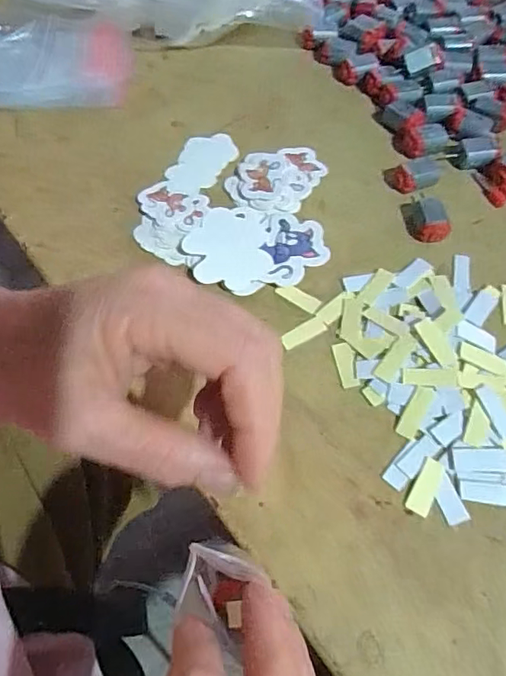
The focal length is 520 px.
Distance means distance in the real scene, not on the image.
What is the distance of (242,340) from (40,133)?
315 millimetres

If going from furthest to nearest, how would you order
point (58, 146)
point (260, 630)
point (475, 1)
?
point (475, 1), point (58, 146), point (260, 630)

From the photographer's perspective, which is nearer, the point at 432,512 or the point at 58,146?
the point at 432,512

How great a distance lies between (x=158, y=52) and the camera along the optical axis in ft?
1.43

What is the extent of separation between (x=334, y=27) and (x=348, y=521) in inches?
15.23

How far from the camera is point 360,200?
354 mm

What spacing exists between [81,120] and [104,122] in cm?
1.8

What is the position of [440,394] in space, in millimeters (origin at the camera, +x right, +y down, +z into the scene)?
(100, 30, 277)

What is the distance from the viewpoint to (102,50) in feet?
1.41

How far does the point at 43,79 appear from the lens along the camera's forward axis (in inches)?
16.71

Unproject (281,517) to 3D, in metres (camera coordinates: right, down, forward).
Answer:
(0.014, 0.089, 0.259)

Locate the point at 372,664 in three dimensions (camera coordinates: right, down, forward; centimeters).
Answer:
(5.2, 14.3, 22.7)

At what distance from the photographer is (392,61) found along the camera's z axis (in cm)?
39.8

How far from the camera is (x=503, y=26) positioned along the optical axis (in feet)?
1.39

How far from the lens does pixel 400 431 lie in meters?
0.28

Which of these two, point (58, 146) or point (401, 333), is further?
point (58, 146)

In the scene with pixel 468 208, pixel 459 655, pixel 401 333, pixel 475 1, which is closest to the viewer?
pixel 459 655

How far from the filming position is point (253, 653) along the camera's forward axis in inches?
6.87

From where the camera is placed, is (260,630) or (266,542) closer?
(260,630)

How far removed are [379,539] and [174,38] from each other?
1.360 ft

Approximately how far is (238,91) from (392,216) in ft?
0.55

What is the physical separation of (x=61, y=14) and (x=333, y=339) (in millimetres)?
364

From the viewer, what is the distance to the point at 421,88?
387 mm
